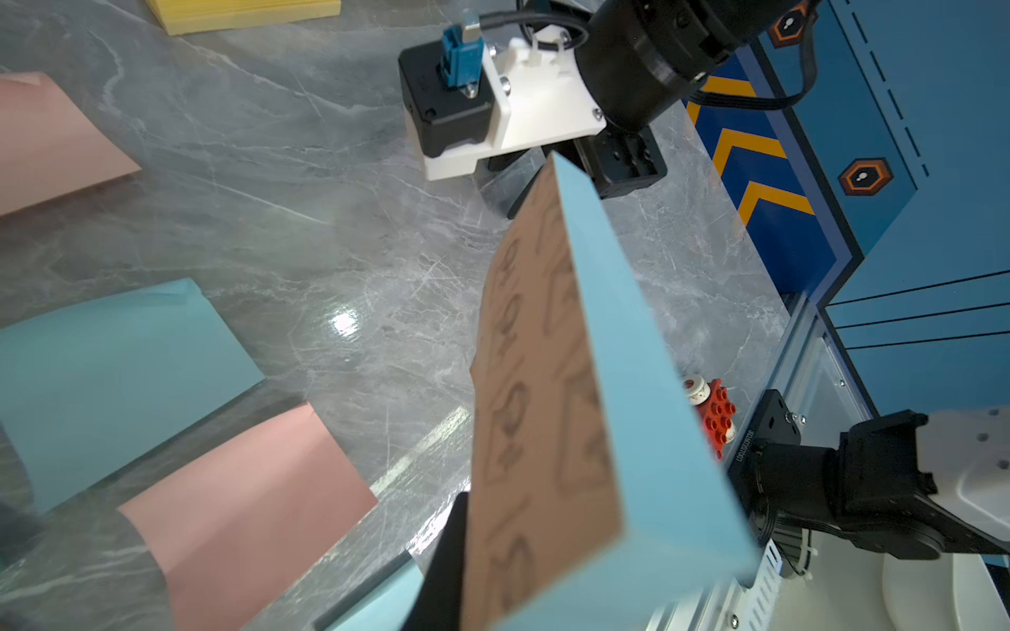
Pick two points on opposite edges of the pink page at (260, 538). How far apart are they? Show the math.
Actual span ≈ 6.8 cm
Opposite edges: (206, 453), (290, 585)
Span in the image = √((290 - 206)² + (585 - 453)²) = 156 px
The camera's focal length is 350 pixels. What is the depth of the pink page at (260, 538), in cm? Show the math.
Distance from the camera = focal length · actual span / span in the image = 350 · 6.8 / 156 = 15.3 cm
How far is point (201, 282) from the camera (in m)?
0.175
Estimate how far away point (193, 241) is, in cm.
17.7
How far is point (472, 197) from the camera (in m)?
0.267
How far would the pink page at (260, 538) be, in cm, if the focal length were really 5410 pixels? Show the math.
Distance from the camera = focal length · actual span / span in the image = 5410 · 6.8 / 156 = 235.8 cm
